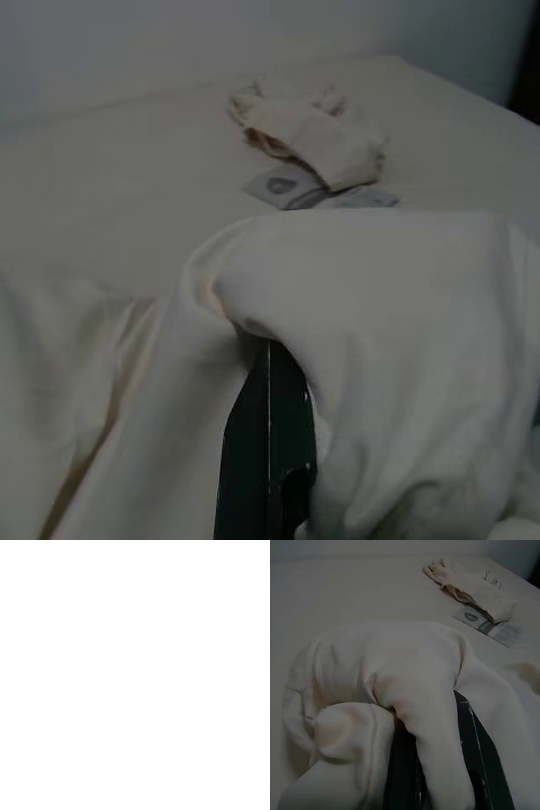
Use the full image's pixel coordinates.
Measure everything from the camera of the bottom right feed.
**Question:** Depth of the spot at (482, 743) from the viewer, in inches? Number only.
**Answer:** 2.6

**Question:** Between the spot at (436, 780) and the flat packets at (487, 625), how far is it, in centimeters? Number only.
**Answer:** 73.7

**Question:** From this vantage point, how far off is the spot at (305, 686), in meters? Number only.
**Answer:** 0.193

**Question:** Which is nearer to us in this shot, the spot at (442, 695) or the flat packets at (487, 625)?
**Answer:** spot at (442, 695)

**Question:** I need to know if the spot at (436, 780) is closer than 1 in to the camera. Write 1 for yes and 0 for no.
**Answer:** 0

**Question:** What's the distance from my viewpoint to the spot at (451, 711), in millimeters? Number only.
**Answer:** 72

